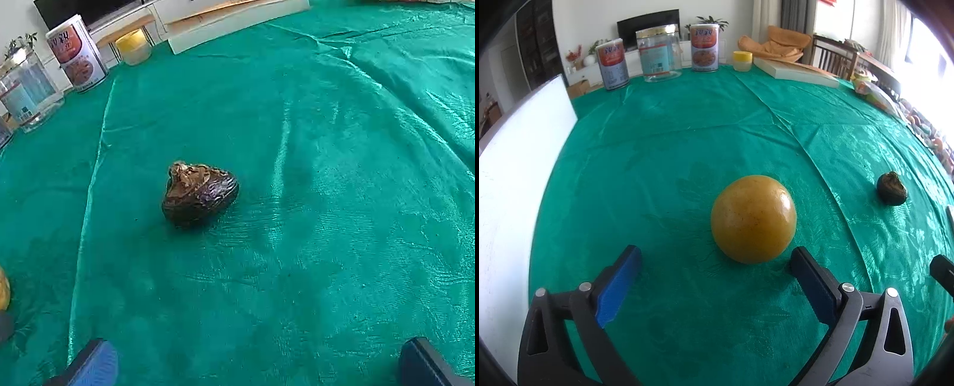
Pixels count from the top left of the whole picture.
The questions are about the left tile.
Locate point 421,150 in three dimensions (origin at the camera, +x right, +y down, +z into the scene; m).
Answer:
(0.103, -0.027, 0.169)

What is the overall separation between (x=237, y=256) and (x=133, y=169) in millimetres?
131

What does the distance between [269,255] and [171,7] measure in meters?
2.795

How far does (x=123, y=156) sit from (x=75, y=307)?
13.9 centimetres

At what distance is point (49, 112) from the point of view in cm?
47.8

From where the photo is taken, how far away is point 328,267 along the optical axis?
13.8cm

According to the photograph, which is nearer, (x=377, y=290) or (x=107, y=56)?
(x=377, y=290)

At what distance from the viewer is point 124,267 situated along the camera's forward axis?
0.180 metres

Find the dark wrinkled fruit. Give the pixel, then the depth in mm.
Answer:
(199,194), 164 mm

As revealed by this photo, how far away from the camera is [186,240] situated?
17.7 cm

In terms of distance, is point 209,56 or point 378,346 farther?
point 209,56

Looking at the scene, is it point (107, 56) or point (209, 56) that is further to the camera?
point (107, 56)

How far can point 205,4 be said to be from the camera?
2454mm

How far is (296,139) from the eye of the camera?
0.210 metres

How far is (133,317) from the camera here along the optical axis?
15.2cm

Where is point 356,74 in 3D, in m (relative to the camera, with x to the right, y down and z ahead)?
(0.094, -0.100, 0.250)

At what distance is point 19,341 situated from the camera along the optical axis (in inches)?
6.52

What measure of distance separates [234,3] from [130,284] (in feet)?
1.486
